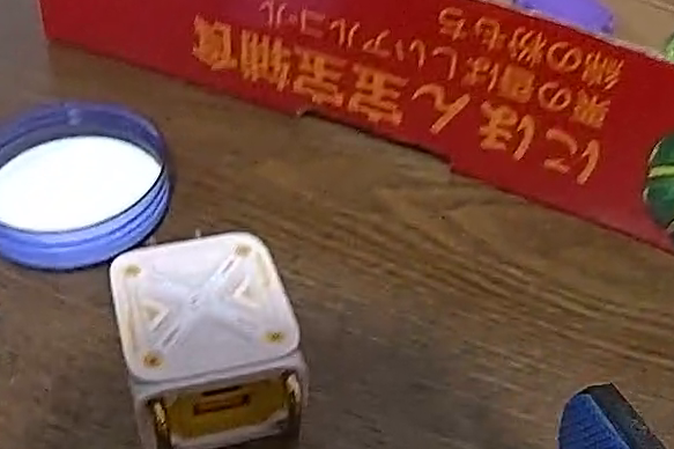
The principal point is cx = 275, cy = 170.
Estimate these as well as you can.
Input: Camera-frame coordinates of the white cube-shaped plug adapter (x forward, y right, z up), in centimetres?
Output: [15.2, -1.2, -3.4]
